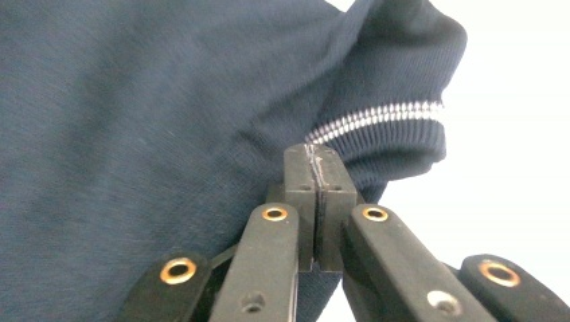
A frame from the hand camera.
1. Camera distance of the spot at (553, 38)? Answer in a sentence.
Looking through the camera, the spot at (553, 38) is about 249 millimeters away.
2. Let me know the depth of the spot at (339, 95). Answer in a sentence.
From the lens, the spot at (339, 95) is about 153 millimeters away.
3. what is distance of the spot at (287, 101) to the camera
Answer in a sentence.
The spot at (287, 101) appears at a camera distance of 150 millimeters.
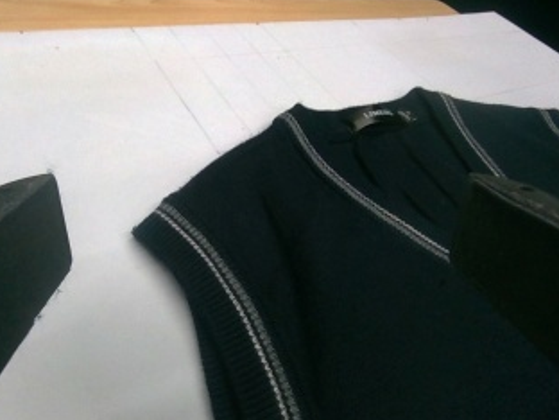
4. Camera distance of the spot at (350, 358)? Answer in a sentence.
Looking through the camera, the spot at (350, 358) is about 166 millimeters away.
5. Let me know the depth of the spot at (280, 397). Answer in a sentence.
From the lens, the spot at (280, 397) is about 144 millimeters away.
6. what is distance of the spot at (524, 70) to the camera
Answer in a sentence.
The spot at (524, 70) appears at a camera distance of 474 millimeters.
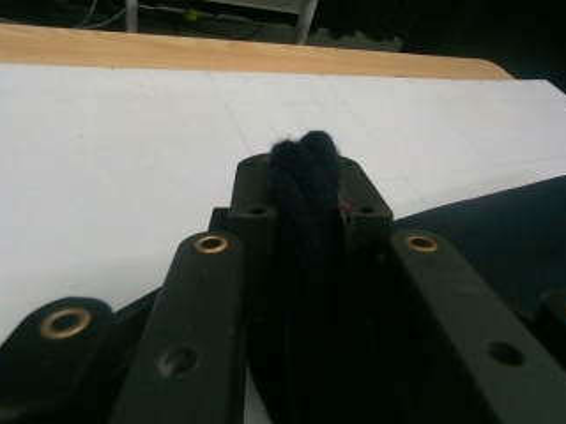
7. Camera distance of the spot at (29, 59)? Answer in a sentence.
Looking through the camera, the spot at (29, 59) is about 309 millimeters away.
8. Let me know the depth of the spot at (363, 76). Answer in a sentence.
From the lens, the spot at (363, 76) is about 423 millimeters away.
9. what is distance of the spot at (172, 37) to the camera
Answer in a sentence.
The spot at (172, 37) appears at a camera distance of 403 millimeters.
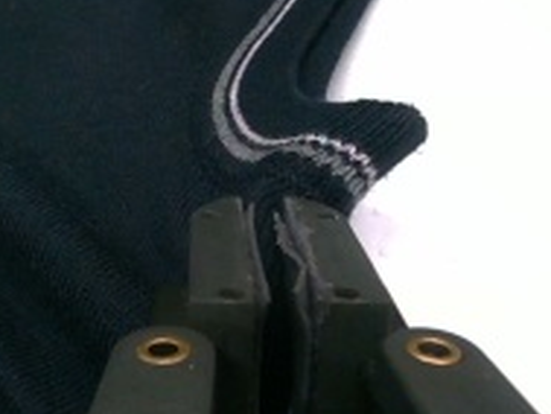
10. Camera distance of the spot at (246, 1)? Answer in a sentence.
Looking through the camera, the spot at (246, 1) is about 227 millimeters away.
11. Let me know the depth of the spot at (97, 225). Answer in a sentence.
From the lens, the spot at (97, 225) is about 167 millimeters away.
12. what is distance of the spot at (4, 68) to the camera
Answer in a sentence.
The spot at (4, 68) appears at a camera distance of 209 millimeters.
